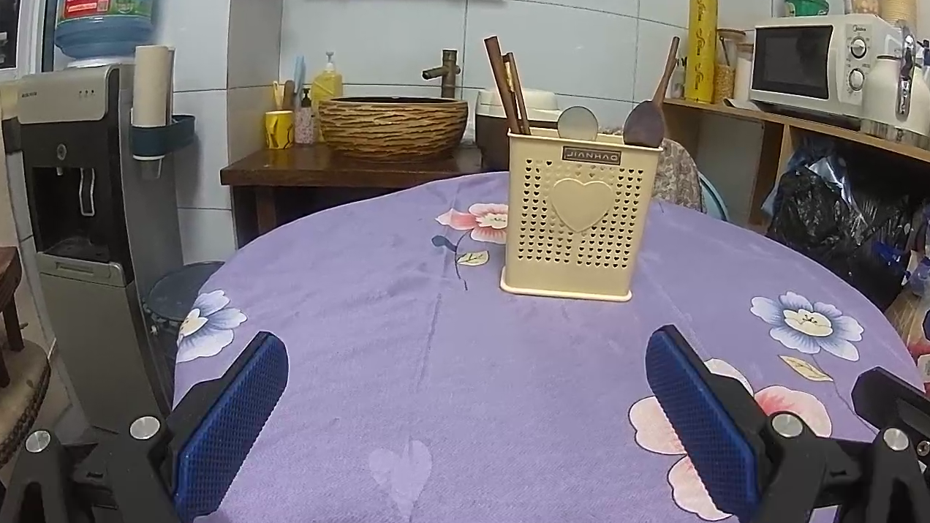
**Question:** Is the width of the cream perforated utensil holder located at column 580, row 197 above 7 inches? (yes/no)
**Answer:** no

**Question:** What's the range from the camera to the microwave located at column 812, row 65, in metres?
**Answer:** approx. 0.820 metres

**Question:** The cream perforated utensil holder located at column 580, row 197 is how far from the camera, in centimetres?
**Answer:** approx. 39.6 centimetres

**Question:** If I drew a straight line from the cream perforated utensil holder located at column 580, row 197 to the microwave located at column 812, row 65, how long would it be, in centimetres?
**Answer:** approx. 92.2 centimetres

